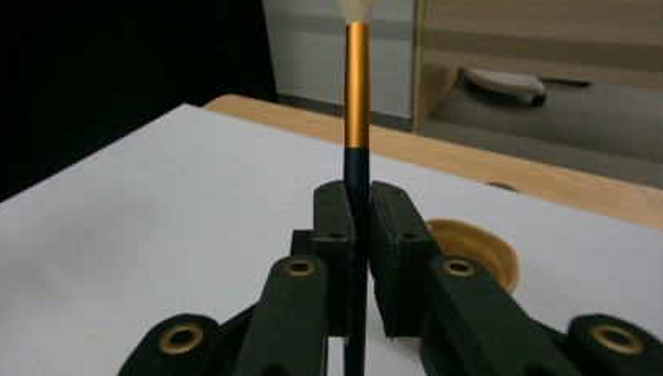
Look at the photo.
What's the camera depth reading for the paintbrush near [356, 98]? 0.098 m
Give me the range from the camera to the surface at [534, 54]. 1.242 m
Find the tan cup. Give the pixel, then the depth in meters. [474, 246], 0.258 m
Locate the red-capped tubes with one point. not in view
